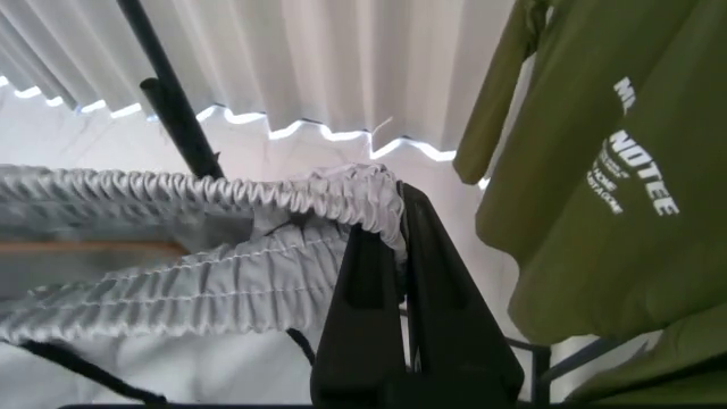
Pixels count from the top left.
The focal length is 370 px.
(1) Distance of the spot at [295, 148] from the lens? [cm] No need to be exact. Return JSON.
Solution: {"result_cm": 142}
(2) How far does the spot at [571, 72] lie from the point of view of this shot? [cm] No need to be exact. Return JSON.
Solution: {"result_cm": 34}
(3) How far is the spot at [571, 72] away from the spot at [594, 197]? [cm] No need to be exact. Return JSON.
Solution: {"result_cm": 12}
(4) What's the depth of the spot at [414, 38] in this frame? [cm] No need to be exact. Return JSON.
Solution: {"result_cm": 106}
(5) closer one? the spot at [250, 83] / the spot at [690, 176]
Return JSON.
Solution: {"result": "spot at [690, 176]"}
